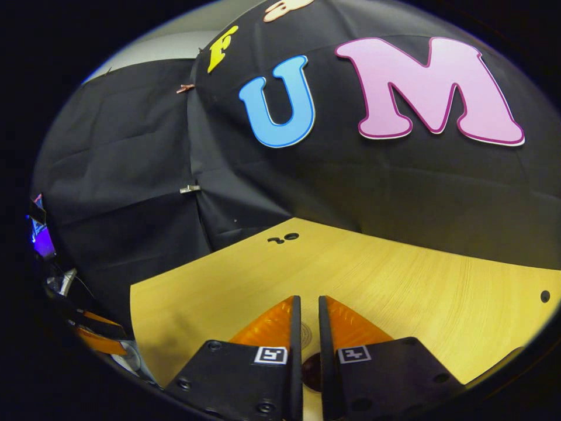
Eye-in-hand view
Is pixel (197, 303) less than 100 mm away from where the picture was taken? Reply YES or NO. NO
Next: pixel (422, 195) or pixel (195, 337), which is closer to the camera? pixel (195, 337)
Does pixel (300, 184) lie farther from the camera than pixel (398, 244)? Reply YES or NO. YES
